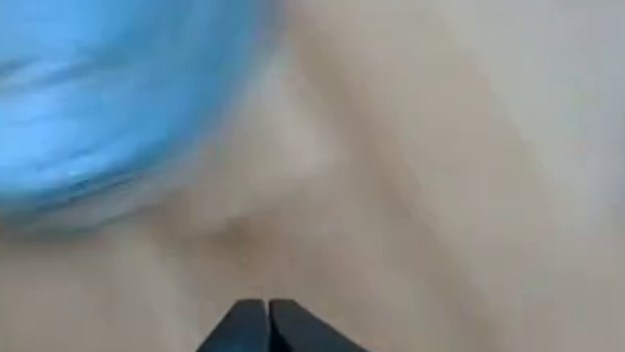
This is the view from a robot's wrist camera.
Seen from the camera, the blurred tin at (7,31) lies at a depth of 12.9 cm.
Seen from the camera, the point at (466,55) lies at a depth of 16.3 cm.
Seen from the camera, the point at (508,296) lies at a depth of 15.1 cm.
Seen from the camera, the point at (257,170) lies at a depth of 14.2 cm.
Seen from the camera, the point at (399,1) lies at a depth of 16.2 cm.
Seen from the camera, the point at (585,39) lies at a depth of 17.4 cm.
